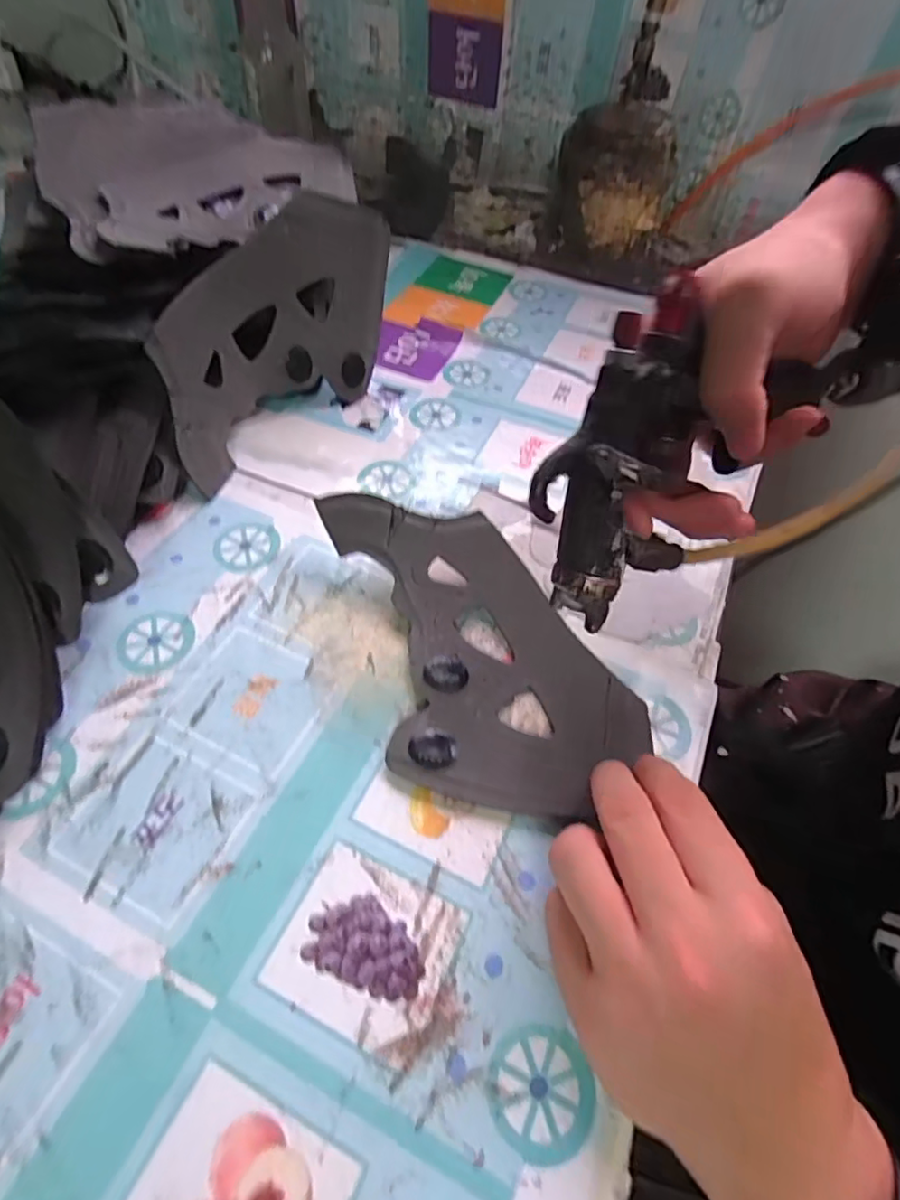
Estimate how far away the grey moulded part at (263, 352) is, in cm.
39.8
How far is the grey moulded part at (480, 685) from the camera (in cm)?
31.6
